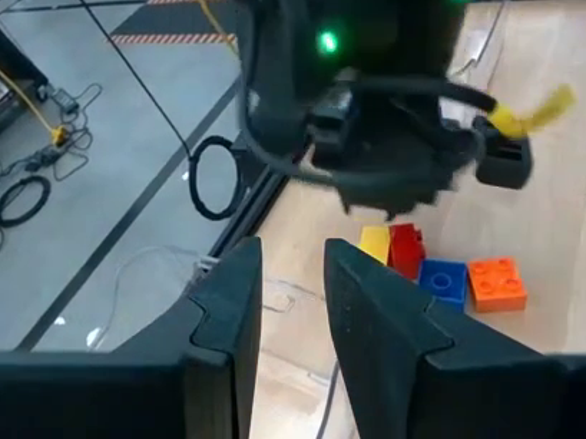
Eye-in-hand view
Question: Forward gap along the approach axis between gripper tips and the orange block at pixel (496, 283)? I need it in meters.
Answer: 0.18 m

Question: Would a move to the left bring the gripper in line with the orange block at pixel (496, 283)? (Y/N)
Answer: N

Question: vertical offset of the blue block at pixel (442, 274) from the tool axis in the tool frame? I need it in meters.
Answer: 0.12 m down

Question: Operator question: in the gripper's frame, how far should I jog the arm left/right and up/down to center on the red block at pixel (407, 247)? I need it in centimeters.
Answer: 11 cm to the right and 11 cm down

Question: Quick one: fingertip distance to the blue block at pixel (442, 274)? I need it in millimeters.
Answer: 265 mm

